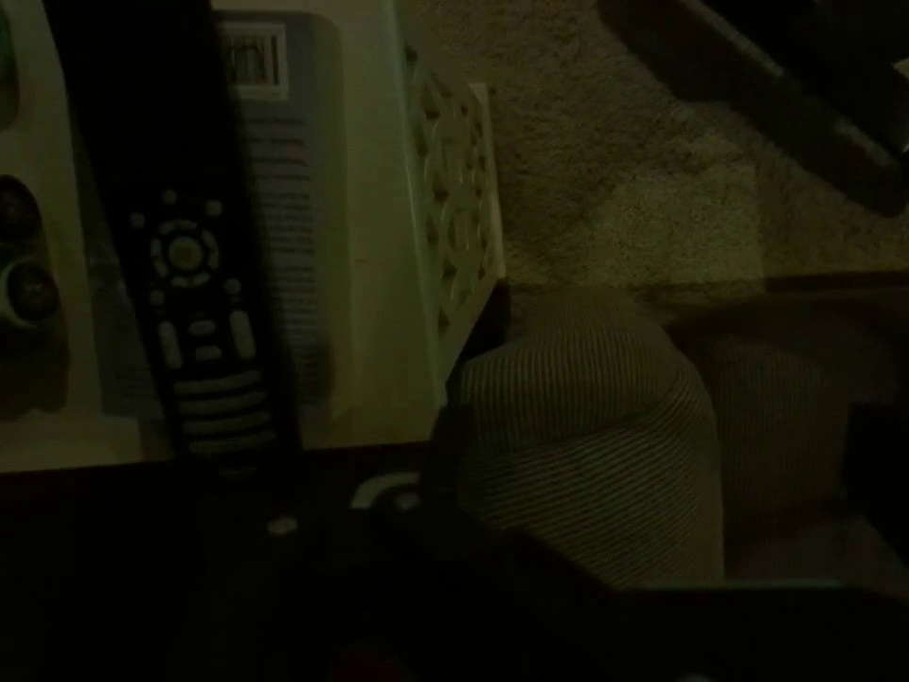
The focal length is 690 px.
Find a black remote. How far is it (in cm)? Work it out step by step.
Location: (139, 45)
Edges: (113, 242), (251, 207)
Apparent size = √((251 - 113)² + (242 - 207)²) = 142 px
Physical size ≈ 5.6 cm
Distance from the camera = focal length × physical size / apparent size = 690 × 5.6 / 142 = 27.2 cm
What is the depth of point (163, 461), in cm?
36.2
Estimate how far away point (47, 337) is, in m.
0.336
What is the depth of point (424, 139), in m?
0.454
